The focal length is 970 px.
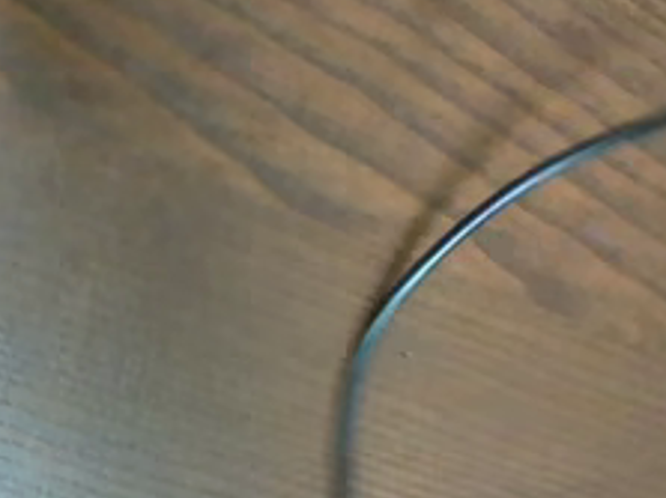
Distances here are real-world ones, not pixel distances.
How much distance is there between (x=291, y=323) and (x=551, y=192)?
8.9 cm

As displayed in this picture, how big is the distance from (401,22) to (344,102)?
0.028 m

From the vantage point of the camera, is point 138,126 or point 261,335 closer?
point 138,126

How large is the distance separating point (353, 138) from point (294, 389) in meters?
0.072

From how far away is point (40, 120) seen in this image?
237 millimetres

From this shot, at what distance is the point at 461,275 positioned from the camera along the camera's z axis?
289mm

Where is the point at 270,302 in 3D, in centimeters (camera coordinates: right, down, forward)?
(-1.8, 1.5, 26.8)

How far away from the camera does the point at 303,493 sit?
0.281 meters

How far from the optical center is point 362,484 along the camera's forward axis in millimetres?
288

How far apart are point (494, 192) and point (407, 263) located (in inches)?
1.33

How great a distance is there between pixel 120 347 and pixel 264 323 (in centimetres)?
4.0

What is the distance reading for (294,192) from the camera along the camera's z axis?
0.265 m

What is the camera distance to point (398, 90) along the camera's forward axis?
0.893 feet

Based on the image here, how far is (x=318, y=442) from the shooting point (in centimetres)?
28.0

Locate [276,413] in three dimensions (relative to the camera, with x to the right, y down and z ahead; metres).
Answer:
(-0.017, 0.046, 0.274)

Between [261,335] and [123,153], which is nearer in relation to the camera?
[123,153]

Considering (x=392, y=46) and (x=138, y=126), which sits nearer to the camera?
(x=138, y=126)

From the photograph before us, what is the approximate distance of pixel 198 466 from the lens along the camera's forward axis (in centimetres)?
26.7

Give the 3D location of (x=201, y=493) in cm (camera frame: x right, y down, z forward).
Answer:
(-3.7, 6.8, 26.9)

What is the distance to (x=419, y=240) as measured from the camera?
0.282 m

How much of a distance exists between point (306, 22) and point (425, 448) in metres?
0.130
